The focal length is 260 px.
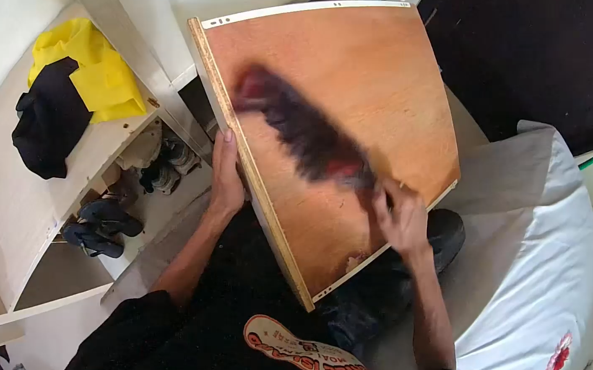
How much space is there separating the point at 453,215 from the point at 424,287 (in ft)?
0.765

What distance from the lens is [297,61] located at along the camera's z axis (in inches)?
12.92

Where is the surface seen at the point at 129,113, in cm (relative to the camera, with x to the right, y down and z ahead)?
(-22.2, -9.5, 28.3)

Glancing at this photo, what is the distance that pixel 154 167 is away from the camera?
2.356ft

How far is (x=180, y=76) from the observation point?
1.026 feet

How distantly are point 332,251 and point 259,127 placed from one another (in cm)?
21.5

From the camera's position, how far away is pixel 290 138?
32.3cm

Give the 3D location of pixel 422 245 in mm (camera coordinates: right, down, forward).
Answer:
(186, 89, 342)

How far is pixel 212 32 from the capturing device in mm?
269

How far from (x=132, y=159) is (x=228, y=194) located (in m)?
0.491

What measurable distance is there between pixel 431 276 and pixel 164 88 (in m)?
0.473

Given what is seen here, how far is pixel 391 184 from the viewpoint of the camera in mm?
354

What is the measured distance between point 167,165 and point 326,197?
0.591 m

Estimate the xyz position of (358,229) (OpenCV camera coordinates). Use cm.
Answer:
(10.1, 7.2, 40.5)

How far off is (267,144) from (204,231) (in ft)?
0.455

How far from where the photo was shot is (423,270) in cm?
33.4

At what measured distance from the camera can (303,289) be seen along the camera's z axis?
0.367 m

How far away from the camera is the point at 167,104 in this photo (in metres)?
0.337
